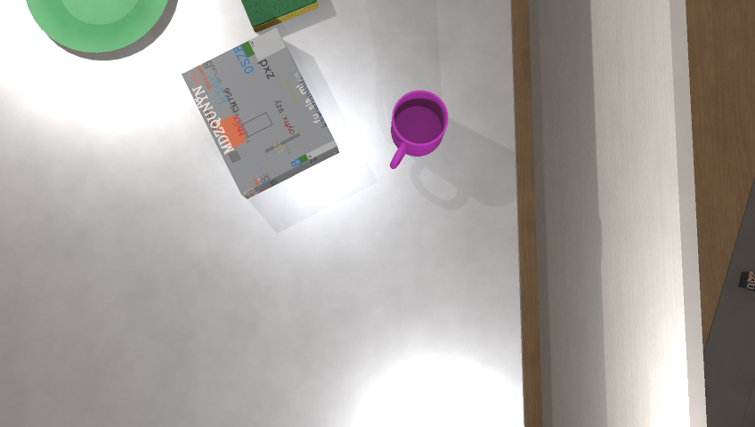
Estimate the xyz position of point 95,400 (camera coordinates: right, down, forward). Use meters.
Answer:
(-0.416, 0.276, 1.328)

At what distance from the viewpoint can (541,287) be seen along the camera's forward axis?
2000 millimetres

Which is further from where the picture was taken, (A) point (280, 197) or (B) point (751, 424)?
(B) point (751, 424)

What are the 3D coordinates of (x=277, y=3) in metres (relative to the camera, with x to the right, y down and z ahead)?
(-0.150, -0.316, 1.351)

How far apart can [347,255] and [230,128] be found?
255 mm

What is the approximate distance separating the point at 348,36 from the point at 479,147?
10.33 inches

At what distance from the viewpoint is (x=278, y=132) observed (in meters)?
1.304

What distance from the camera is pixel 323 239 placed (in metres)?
1.351

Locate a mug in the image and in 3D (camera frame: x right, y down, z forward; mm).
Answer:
(418, 124), at (61, -134, 1363)

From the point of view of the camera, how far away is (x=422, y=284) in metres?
1.344

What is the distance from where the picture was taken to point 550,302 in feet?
6.232

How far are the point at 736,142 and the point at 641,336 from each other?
3.301 ft

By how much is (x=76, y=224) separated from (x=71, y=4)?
1.110 feet

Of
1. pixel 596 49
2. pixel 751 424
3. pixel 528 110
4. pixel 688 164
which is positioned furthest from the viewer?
pixel 528 110

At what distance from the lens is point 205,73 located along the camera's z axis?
131.2cm

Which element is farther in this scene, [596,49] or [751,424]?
[751,424]

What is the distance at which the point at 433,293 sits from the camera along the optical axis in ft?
4.406

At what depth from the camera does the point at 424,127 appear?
53.65 inches
